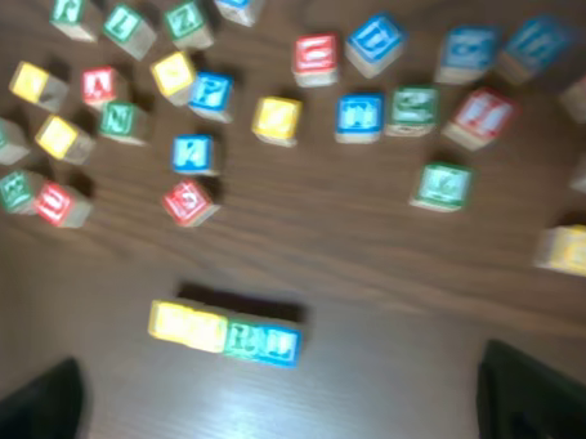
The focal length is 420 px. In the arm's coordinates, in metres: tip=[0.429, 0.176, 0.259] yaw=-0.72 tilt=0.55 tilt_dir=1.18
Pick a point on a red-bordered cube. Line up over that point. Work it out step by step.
Red-bordered cube: at (188, 204)
Spot straight below the gripper: (334, 298)
Gap right in the image ≈ -0.118 m
Gap up in the image ≈ 0.079 m
Image right, in the arm's axes = (cos(yaw), sin(yaw)) = (cos(-0.72), sin(-0.72)) = (0.752, -0.659)
Image up, in the arm's axes = (-sin(yaw), cos(yaw)) = (0.659, 0.752)
Move = gap right * image right + gap up * image up = -0.118 * (0.752, -0.659) + 0.079 * (0.659, 0.752) = (-0.037, 0.137) m
Goal = tip + move = (0.429, 0.176) + (-0.037, 0.137) = (0.392, 0.313) m
Length of the move = sqrt((-0.037)^2 + 0.137^2) = 0.142 m
Lined up already (within 0.02 m)? 0.142 >= 0.02, so no
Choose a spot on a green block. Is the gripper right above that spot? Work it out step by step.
Green block: at (182, 18)
Spot straight below the gripper: (334, 298)
Gap right in the image ≈ -0.125 m
Gap up in the image ≈ 0.239 m
Image right, in the arm's axes = (cos(yaw), sin(yaw)) = (cos(-0.72), sin(-0.72)) = (0.752, -0.659)
Image up, in the arm's axes = (-sin(yaw), cos(yaw)) = (0.659, 0.752)
Move = gap right * image right + gap up * image up = -0.125 * (0.752, -0.659) + 0.239 * (0.659, 0.752) = (0.064, 0.262) m
Goal = tip + move = (0.429, 0.176) + (0.064, 0.262) = (0.493, 0.438) m
Length of the move = sqrt(0.064^2 + 0.262^2) = 0.270 m
Lined up (within 0.02 m)? 0.270 >= 0.02, so no
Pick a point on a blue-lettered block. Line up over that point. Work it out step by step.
Blue-lettered block: at (374, 46)
Spot straight below the gripper: (334, 298)
Gap right in the image ≈ 0.034 m
Gap up in the image ≈ 0.199 m
Image right, in the arm's axes = (cos(yaw), sin(yaw)) = (cos(-0.72), sin(-0.72)) = (0.752, -0.659)
Image up, in the arm's axes = (-sin(yaw), cos(yaw)) = (0.659, 0.752)
Move = gap right * image right + gap up * image up = 0.034 * (0.752, -0.659) + 0.199 * (0.659, 0.752) = (0.157, 0.127) m
Goal = tip + move = (0.429, 0.176) + (0.157, 0.127) = (0.586, 0.303) m
Length of the move = sqrt(0.157^2 + 0.127^2) = 0.202 m
Lined up already (within 0.02 m)? 0.202 >= 0.02, so no
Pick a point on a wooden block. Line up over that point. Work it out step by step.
Wooden block: at (580, 250)
Spot straight below the gripper: (334, 298)
Gap right in the image ≈ 0.175 m
Gap up in the image ≈ 0.040 m
Image right, in the arm's axes = (cos(yaw), sin(yaw)) = (cos(-0.72), sin(-0.72)) = (0.752, -0.659)
Image up, in the arm's axes = (-sin(yaw), cos(yaw)) = (0.659, 0.752)
Move = gap right * image right + gap up * image up = 0.175 * (0.752, -0.659) + 0.040 * (0.659, 0.752) = (0.158, -0.085) m
Goal = tip + move = (0.429, 0.176) + (0.158, -0.085) = (0.587, 0.091) m
Length of the move = sqrt(0.158^2 + (-0.085)^2) = 0.179 m
Lined up already (within 0.02 m)? 0.179 >= 0.02, so no
